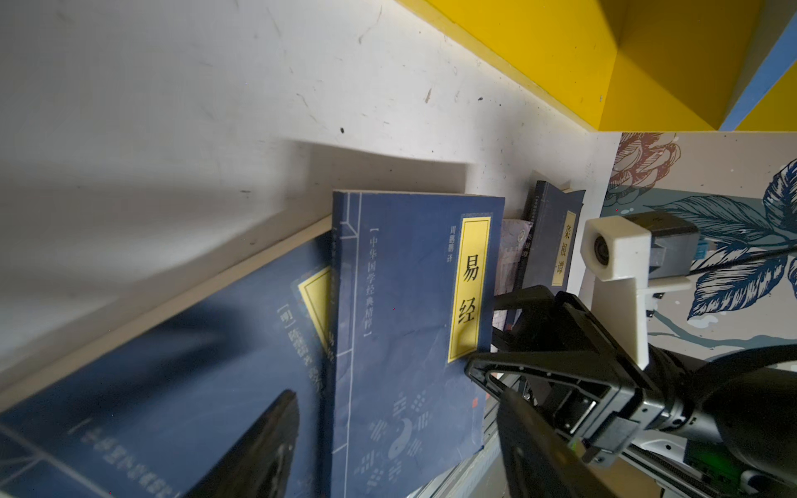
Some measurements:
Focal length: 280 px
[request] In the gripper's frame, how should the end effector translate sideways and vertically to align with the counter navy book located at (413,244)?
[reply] 0.010 m to the right, 0.022 m up.
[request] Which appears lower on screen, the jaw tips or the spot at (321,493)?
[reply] The spot at (321,493).
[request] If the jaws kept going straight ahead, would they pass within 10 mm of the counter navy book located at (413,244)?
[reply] no
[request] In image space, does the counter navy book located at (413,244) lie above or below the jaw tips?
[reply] Above.
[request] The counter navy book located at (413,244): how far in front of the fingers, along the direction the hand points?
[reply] Approx. 0.067 m.
